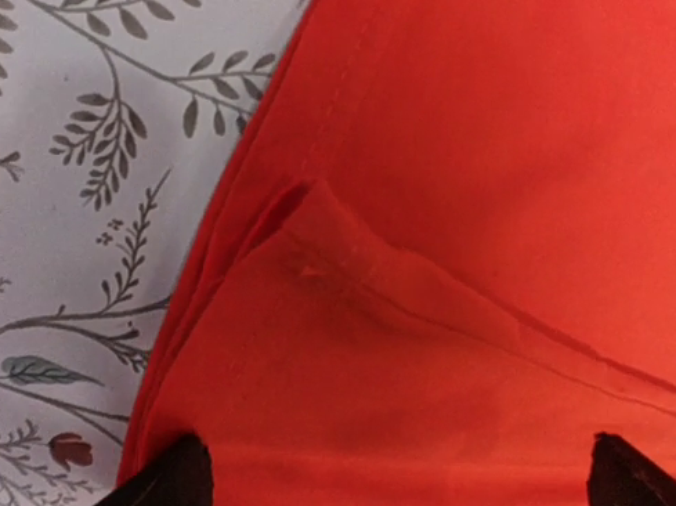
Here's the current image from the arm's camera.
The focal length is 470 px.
1. What left-right and up-down translation of the end effector aligns it with the orange cloth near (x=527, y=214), leaving depth alone (m)?
Pointing the fingers straight at the orange cloth calls for a shift of 0.034 m to the right and 0.037 m up.
2. Robot self-check: advance 0.025 m in gripper direction; still short of the orange cloth?
Yep.
